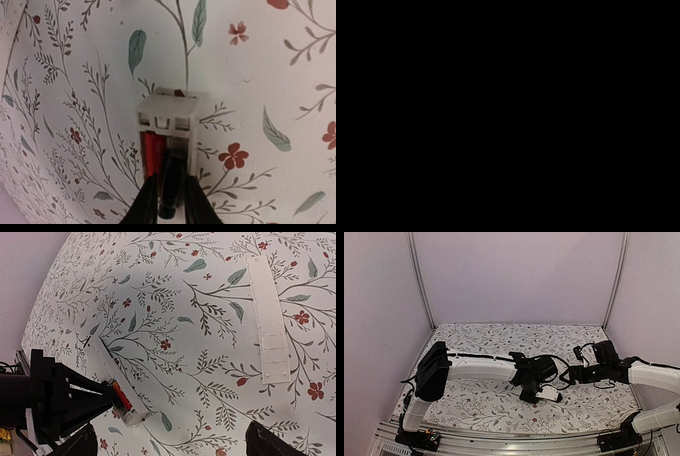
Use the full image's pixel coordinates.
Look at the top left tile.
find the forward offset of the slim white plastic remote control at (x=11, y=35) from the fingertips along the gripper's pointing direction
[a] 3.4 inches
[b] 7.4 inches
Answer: [a] 3.4 inches
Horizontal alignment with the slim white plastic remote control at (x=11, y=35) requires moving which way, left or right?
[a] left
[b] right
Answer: [a] left
